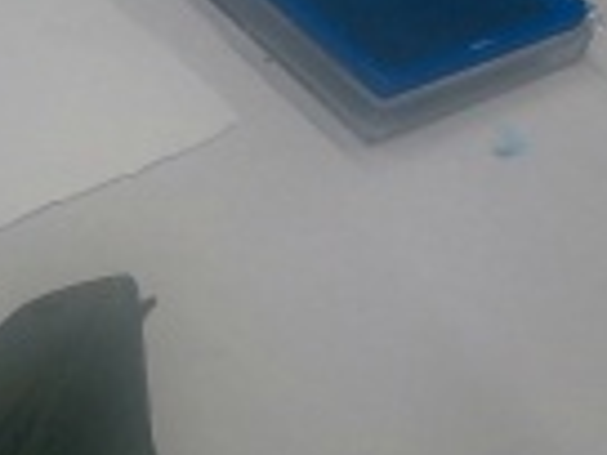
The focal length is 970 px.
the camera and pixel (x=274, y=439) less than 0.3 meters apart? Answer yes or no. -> yes
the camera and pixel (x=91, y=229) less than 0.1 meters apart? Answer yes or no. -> no
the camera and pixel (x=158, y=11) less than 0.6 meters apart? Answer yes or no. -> yes
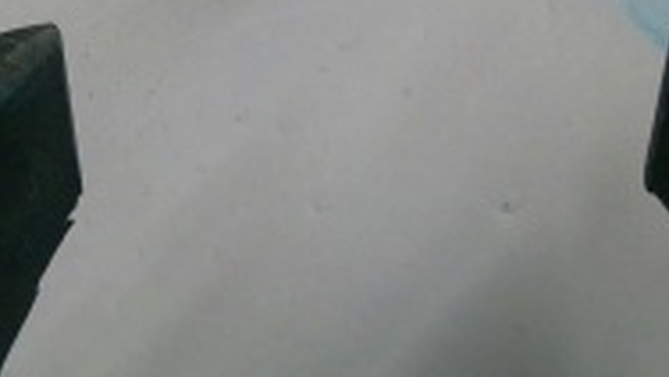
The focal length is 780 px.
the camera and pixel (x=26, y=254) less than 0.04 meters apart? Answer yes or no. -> no
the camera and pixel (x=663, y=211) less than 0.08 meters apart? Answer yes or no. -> no
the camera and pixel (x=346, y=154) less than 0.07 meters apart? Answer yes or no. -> no
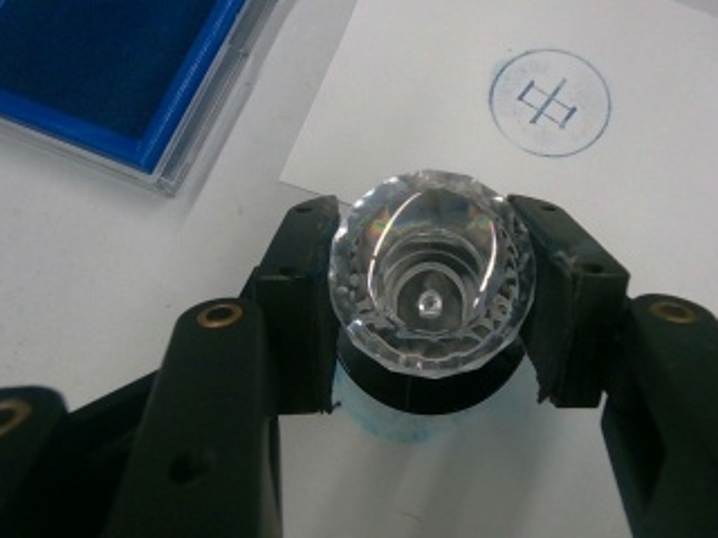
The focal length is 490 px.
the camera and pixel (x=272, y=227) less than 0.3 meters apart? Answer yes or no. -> yes
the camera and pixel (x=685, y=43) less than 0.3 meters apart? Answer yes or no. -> yes
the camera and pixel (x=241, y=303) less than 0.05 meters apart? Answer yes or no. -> no
